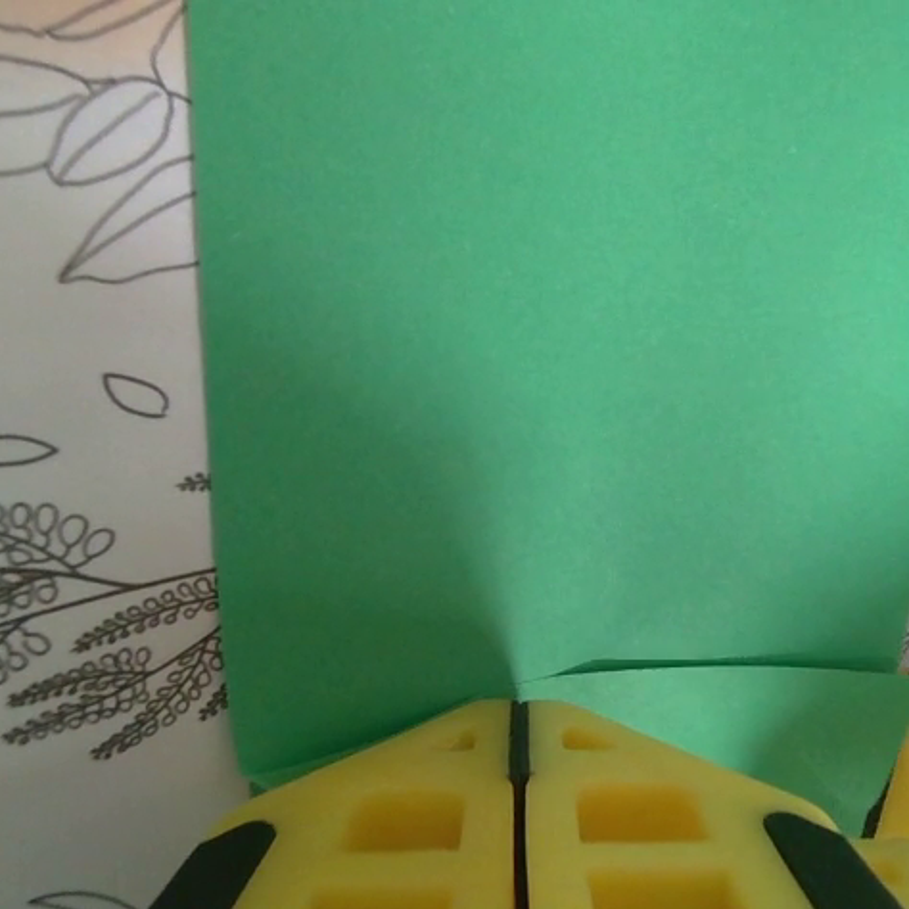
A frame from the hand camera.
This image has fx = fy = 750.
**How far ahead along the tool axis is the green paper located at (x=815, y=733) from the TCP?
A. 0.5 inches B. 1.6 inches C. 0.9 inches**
C

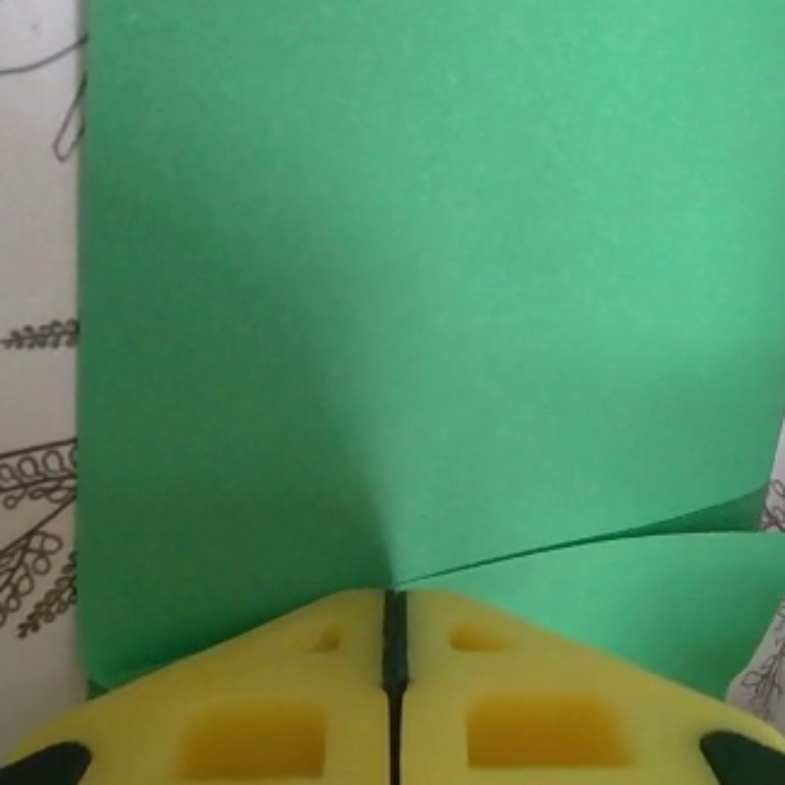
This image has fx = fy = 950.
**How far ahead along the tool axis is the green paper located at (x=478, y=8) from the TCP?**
0.7 inches

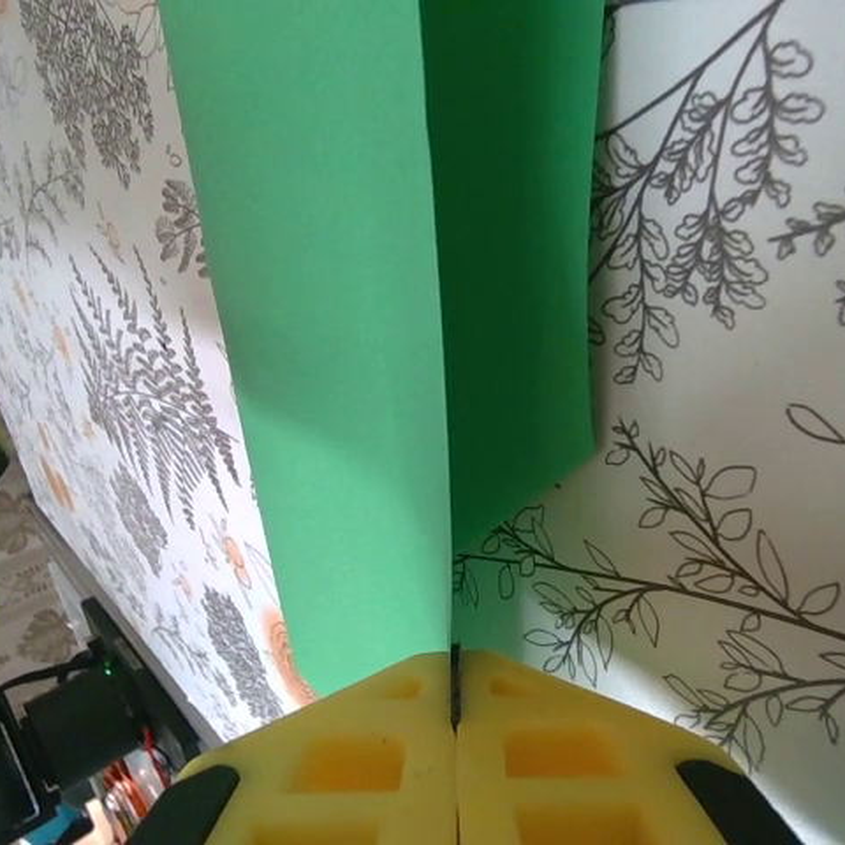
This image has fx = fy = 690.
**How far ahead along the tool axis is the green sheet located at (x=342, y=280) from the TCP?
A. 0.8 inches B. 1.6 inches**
A

